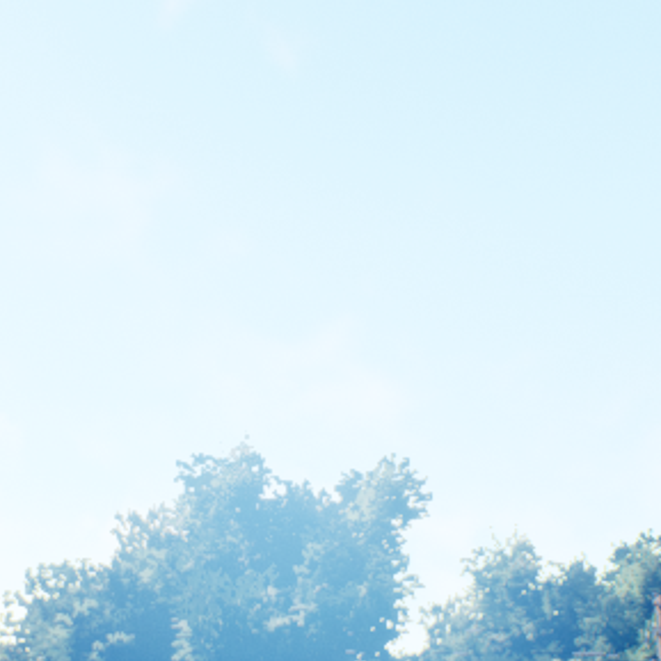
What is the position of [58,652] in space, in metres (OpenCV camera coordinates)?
(-13.81, 16.55, 33.44)

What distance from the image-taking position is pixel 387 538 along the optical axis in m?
41.0

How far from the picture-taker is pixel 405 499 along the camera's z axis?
122 ft

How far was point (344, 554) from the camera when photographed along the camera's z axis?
35760mm

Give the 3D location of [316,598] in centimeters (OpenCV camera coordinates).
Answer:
(-68, 1287, 3280)

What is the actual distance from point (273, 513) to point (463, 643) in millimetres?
24671

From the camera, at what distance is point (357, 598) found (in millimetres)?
33476

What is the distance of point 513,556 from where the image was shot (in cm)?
5707

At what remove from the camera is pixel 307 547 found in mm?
35336

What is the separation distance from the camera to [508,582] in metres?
53.5

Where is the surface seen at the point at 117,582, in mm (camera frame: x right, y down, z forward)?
(-11019, 13247, 35078)

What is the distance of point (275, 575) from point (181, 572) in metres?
6.31

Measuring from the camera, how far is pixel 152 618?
3458 centimetres

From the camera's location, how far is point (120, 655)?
32186mm

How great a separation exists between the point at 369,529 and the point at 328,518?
2574 mm

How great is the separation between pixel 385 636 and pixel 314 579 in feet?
17.2
